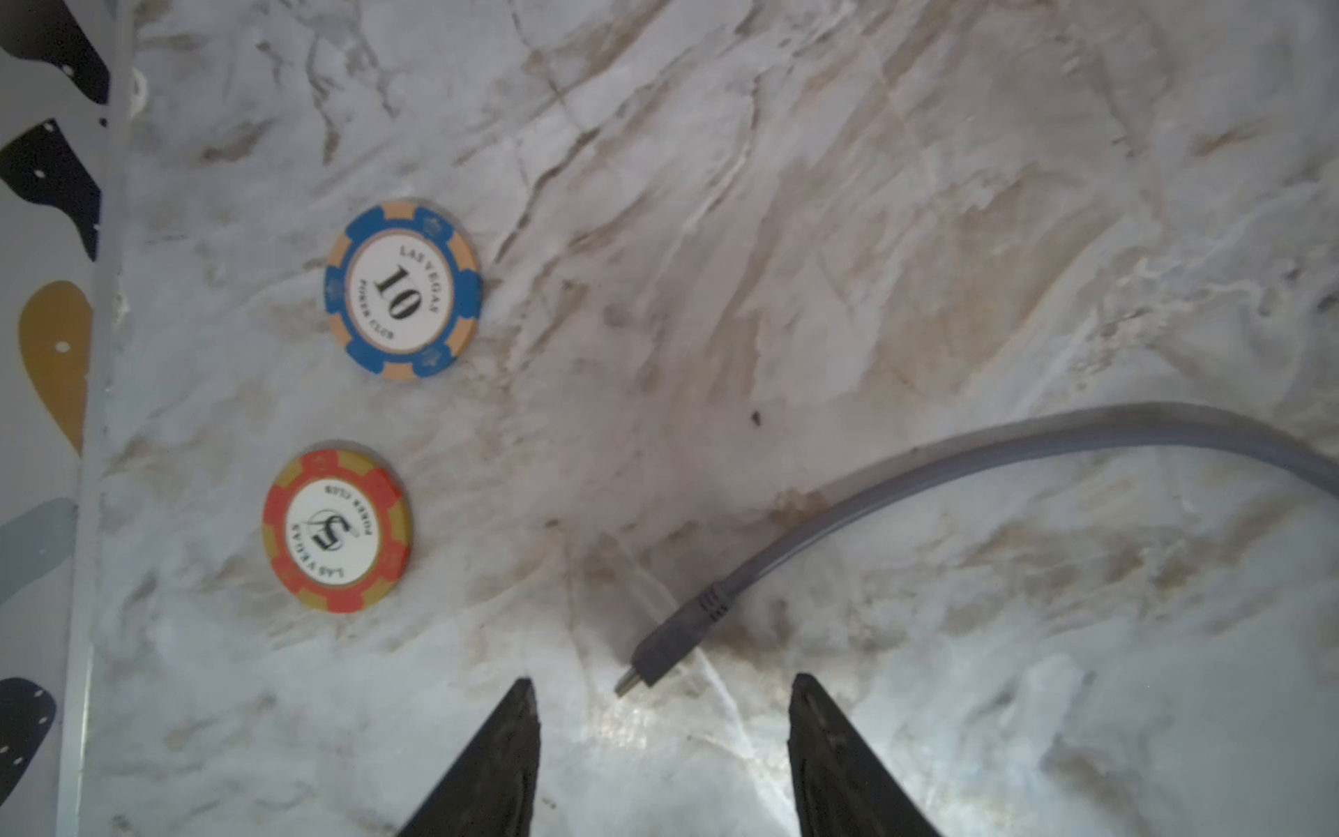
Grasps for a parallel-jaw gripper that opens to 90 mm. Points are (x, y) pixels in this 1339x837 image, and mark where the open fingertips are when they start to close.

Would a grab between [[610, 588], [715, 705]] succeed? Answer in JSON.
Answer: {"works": true}

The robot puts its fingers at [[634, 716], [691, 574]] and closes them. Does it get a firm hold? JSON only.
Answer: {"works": false, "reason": "slips"}

